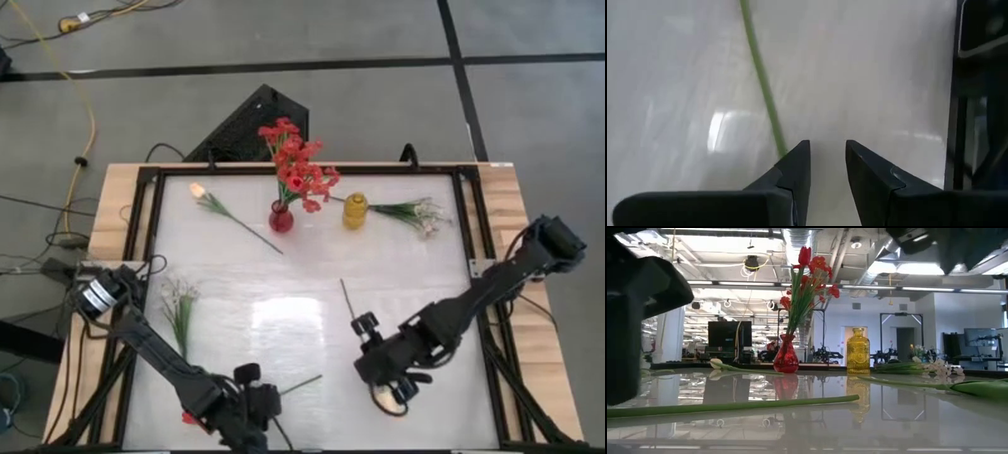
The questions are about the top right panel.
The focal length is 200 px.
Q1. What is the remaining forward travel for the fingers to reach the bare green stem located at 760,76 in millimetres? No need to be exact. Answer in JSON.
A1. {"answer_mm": 34}

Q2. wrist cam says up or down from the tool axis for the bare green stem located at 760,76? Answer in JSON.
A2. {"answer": "up"}

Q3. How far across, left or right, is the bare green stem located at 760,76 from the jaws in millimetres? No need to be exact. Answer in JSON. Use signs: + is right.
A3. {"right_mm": -41}

